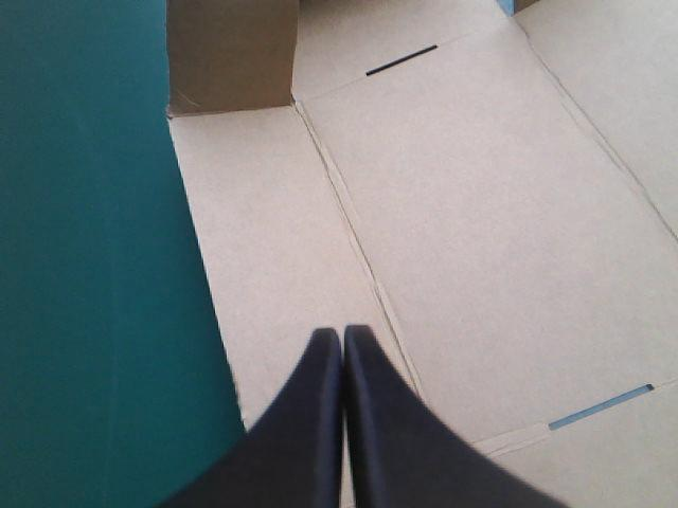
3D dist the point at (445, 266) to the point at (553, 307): 66 mm
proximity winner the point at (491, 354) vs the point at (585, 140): the point at (491, 354)
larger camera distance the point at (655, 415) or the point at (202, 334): the point at (202, 334)
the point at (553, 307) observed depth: 309 mm
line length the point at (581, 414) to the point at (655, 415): 36 mm
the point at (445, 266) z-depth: 331 mm
